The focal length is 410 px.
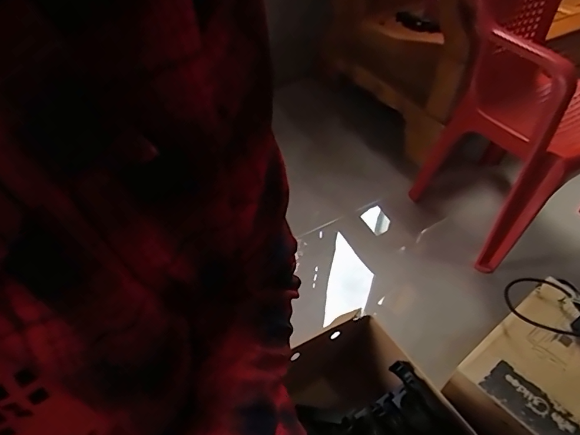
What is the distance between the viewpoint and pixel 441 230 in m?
1.304

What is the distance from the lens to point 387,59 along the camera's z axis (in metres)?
1.450

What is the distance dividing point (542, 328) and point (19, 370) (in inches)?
32.53

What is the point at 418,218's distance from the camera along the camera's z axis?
130.6 cm

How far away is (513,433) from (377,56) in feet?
3.952

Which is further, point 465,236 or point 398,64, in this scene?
point 398,64

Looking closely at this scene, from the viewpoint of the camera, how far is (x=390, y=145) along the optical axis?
56.49 inches

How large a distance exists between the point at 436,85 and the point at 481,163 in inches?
15.99

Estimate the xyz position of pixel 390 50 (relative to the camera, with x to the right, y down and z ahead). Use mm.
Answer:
(316, -525, 1437)

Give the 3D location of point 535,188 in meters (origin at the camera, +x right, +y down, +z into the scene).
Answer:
(0.560, -0.059, 1.006)

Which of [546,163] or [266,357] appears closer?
[266,357]

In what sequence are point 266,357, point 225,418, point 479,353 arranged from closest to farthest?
point 225,418 < point 266,357 < point 479,353

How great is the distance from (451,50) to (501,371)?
0.842 metres

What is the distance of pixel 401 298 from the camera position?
5.274 feet

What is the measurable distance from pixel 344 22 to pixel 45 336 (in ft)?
5.118

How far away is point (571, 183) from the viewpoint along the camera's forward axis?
136.6cm

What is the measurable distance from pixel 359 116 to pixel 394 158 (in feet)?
0.755

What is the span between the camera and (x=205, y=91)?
6.63 inches

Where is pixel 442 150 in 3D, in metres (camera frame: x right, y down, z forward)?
(0.449, -0.187, 1.297)

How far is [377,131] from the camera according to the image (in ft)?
4.861

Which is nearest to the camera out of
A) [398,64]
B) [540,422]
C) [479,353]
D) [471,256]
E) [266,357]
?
[266,357]

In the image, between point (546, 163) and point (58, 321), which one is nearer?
point (58, 321)

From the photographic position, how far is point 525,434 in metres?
0.640
